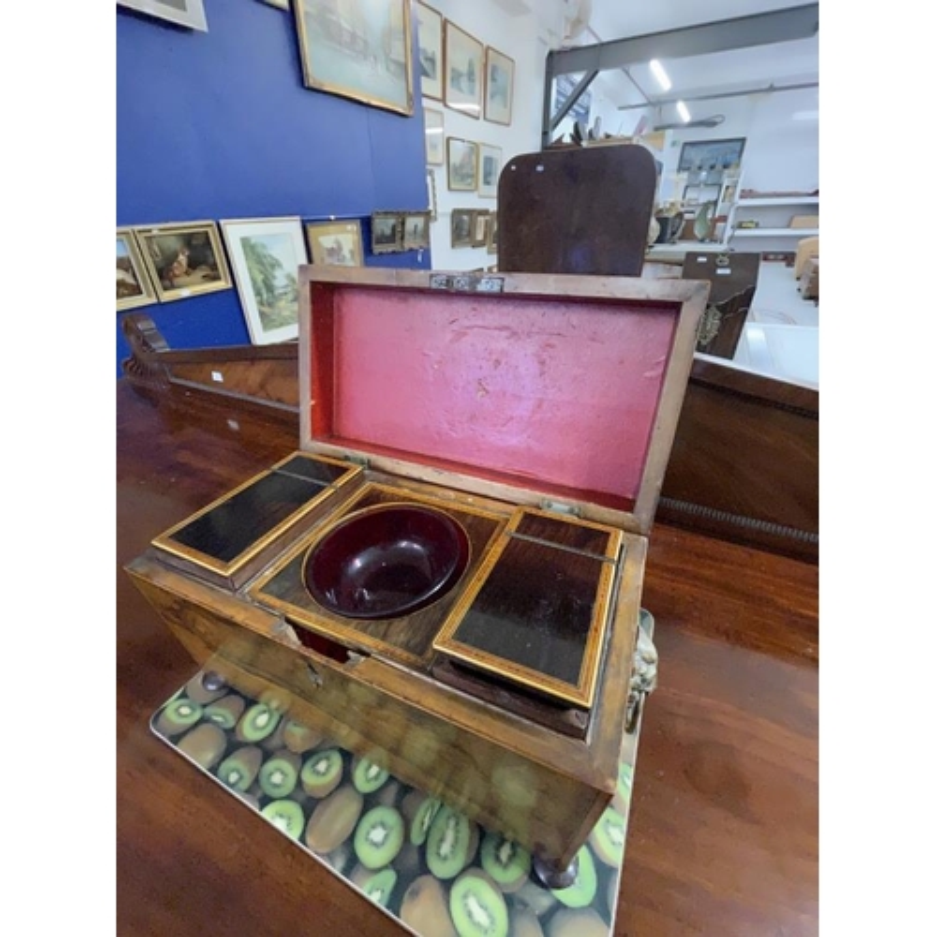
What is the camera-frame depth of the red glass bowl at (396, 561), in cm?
57.3
